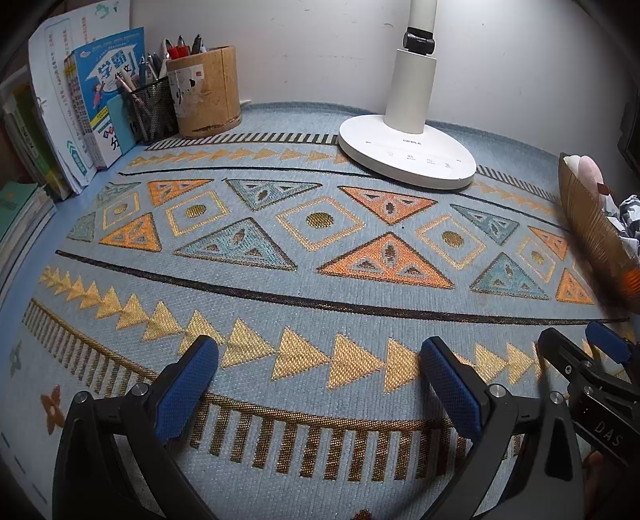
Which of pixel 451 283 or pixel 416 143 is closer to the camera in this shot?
pixel 451 283

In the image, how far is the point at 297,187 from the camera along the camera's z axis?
0.193 m

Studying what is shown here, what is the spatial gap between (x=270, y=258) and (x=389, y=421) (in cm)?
11.2

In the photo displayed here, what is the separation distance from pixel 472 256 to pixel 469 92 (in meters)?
0.271

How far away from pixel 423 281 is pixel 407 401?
0.237ft

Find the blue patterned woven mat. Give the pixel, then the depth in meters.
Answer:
(320, 280), 0.140 meters

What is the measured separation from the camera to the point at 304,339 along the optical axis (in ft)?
0.389

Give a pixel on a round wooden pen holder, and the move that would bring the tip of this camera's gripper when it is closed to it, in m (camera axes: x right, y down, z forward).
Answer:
[208, 90], offset (-0.131, -0.247, 0.088)

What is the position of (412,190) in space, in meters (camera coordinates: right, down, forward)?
(0.083, -0.067, 0.197)

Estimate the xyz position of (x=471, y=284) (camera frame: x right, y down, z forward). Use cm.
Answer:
(10.1, 1.1, 13.9)

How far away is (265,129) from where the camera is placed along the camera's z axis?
10.66 inches

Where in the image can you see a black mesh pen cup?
(154, 107)

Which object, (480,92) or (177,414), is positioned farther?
(480,92)

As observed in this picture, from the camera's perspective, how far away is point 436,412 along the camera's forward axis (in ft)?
0.308

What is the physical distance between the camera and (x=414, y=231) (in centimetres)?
16.6

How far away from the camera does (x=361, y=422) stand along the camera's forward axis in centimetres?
9.4

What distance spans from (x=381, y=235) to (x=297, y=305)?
0.076m

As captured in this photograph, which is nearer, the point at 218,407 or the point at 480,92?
the point at 218,407

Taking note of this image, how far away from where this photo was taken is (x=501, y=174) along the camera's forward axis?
0.241 m

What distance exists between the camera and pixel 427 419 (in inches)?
3.64
